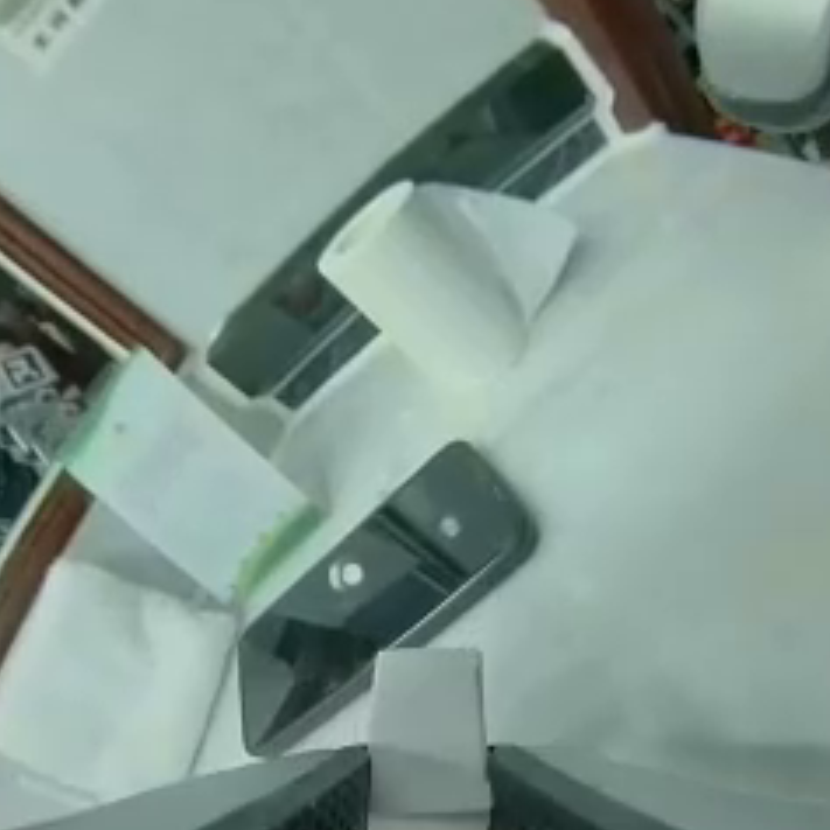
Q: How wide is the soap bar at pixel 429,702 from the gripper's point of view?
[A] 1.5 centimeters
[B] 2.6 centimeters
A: B
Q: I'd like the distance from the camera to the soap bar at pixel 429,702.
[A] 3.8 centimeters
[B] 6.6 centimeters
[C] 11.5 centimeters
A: C
